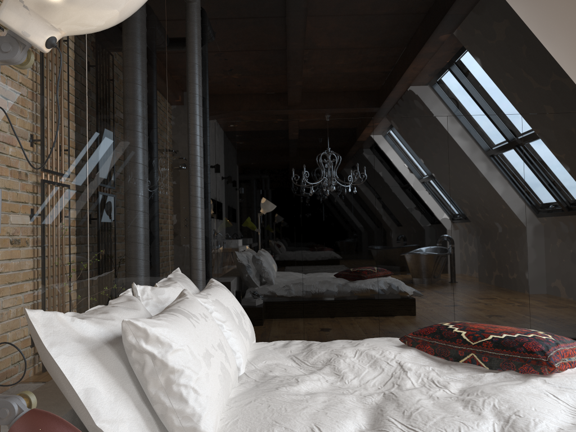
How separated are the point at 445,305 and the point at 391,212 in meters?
0.94

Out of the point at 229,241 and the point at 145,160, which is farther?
the point at 229,241

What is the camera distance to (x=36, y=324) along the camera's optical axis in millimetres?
1233

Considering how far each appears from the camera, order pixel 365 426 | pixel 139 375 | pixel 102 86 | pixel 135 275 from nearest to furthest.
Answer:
1. pixel 139 375
2. pixel 365 426
3. pixel 102 86
4. pixel 135 275

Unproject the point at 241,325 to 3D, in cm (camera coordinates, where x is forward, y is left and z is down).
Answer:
(232, 22, 51)

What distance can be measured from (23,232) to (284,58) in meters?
3.32

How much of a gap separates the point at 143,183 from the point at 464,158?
2.86m

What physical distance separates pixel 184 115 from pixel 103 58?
2122 mm

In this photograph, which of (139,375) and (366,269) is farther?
(366,269)

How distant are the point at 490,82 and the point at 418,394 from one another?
349 cm

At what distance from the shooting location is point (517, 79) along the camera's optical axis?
4444mm

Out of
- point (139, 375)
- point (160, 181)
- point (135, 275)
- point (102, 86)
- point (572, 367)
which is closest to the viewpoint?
point (139, 375)

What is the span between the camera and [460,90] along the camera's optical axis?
14.6 feet

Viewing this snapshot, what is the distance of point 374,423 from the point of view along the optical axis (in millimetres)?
1567

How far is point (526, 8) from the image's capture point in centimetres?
432

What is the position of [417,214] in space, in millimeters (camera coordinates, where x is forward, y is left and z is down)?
(4408, -1146, -17)

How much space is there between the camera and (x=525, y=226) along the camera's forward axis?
4.40 metres

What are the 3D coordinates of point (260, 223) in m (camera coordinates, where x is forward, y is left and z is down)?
(4.41, 0.24, 0.07)

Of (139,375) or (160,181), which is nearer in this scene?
(139,375)

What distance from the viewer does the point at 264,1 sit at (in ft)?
14.7

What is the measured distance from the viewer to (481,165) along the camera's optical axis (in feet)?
14.5

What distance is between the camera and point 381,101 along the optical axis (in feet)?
14.6

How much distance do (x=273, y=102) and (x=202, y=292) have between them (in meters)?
2.56
